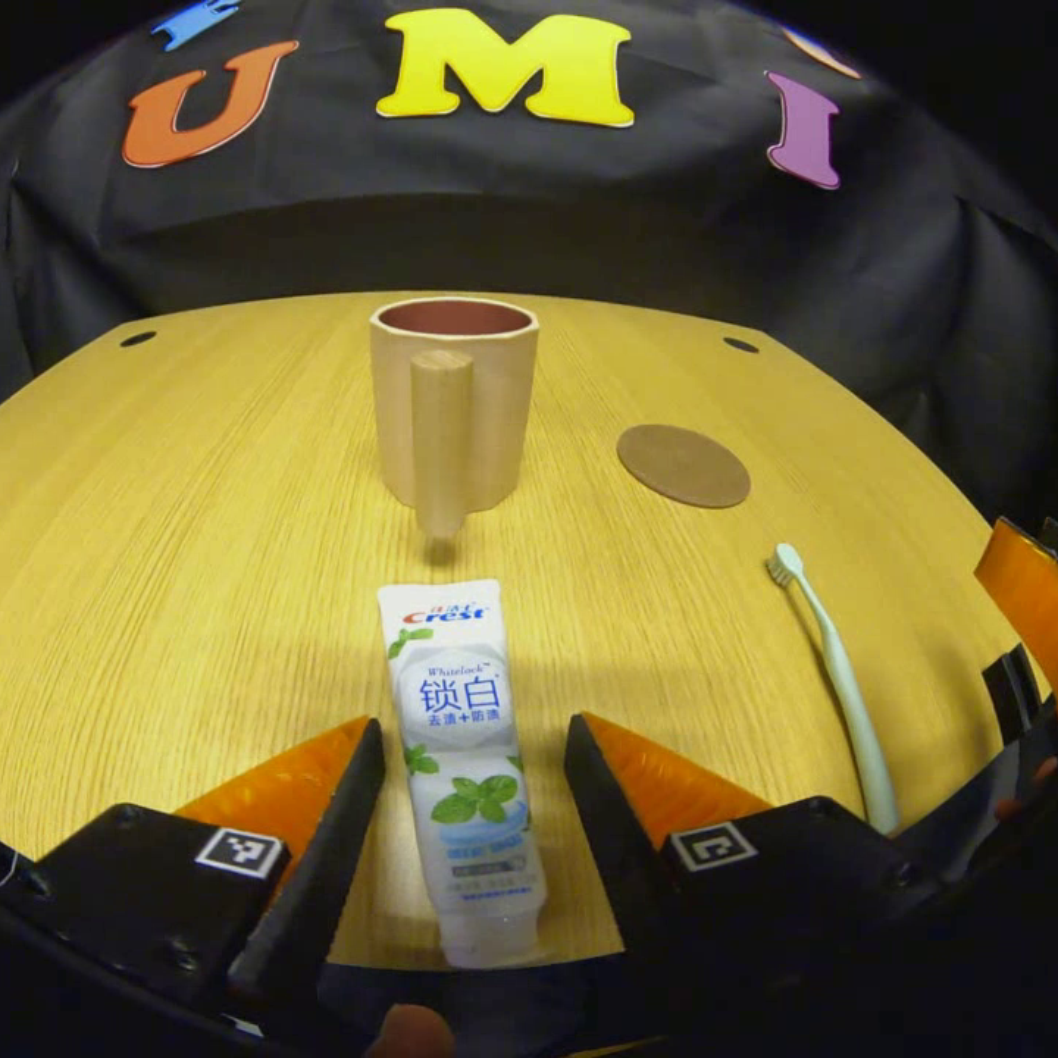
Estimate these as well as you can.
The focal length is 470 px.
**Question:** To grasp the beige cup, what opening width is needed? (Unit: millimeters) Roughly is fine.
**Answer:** It measures about 70mm.

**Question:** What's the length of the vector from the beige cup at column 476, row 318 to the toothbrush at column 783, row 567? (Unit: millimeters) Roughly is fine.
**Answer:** The distance is about 213mm.

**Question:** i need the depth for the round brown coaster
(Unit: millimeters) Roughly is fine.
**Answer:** 279mm.

